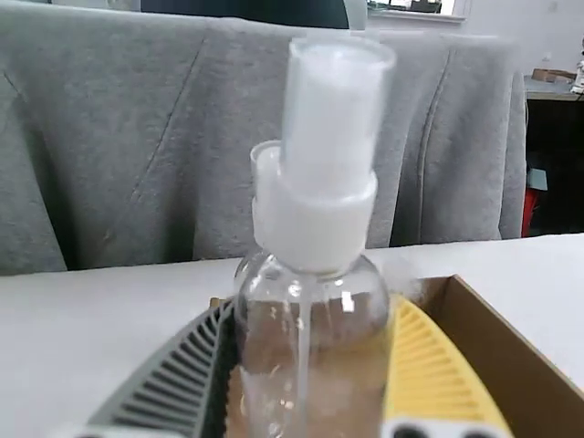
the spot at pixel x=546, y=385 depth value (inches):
7.6
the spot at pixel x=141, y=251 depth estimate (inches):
14.8
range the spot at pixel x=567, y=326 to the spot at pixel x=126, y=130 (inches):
14.1
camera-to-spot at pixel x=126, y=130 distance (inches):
12.7
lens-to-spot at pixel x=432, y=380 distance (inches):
3.4
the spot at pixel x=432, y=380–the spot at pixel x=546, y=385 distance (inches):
5.8
